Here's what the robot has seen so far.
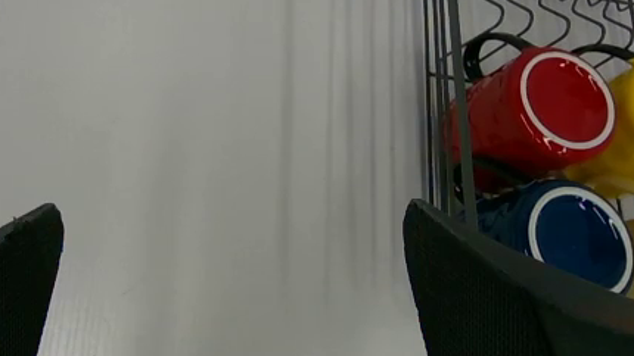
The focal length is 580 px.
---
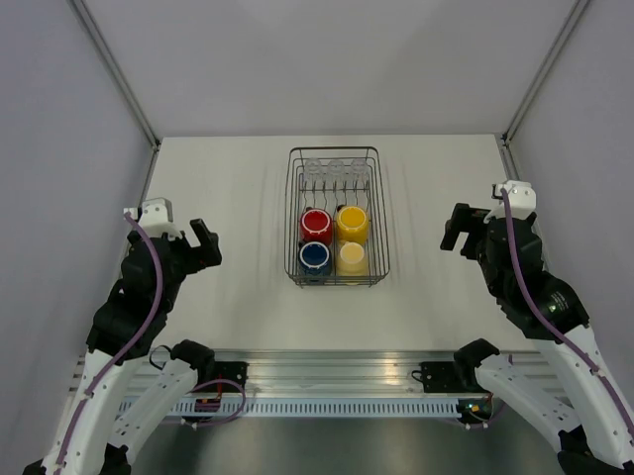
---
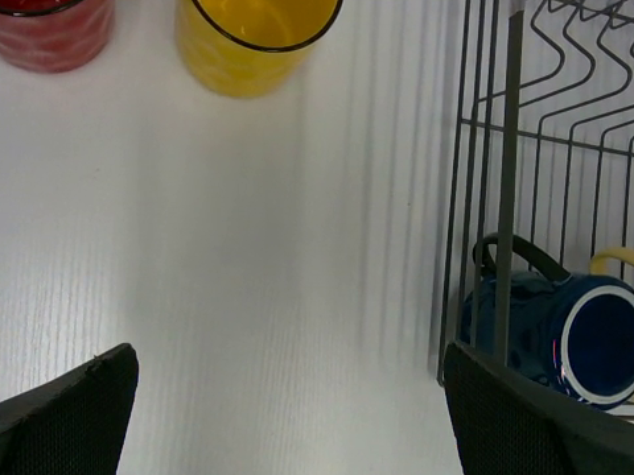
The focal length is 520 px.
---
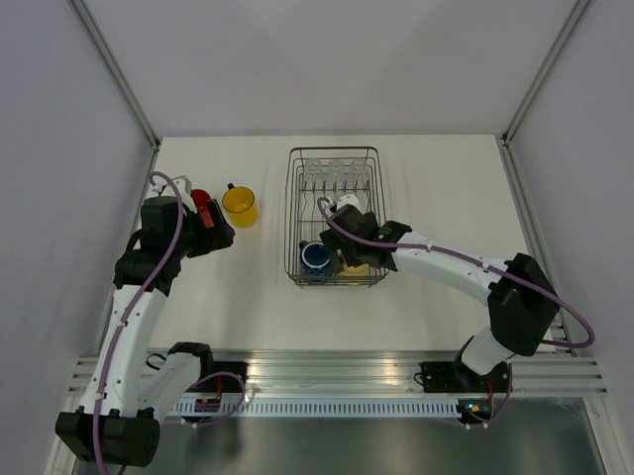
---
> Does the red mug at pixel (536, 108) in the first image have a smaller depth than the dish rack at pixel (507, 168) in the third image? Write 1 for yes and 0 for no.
0
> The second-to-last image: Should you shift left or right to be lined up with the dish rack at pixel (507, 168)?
right
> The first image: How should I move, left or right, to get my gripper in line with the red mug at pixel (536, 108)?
right
